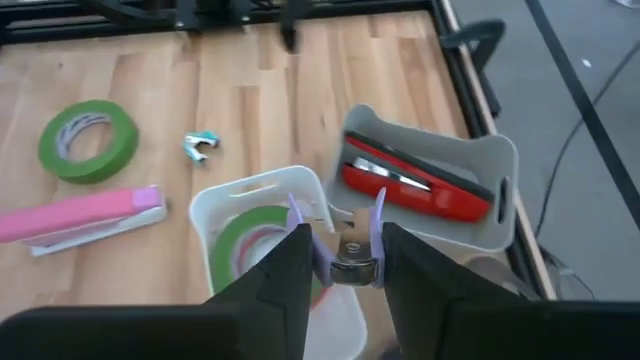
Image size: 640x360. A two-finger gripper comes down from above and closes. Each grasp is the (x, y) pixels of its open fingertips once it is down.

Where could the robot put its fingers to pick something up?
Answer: [[181, 157], [221, 132]]

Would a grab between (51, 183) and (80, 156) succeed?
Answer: Yes

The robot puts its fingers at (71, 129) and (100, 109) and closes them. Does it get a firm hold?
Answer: No

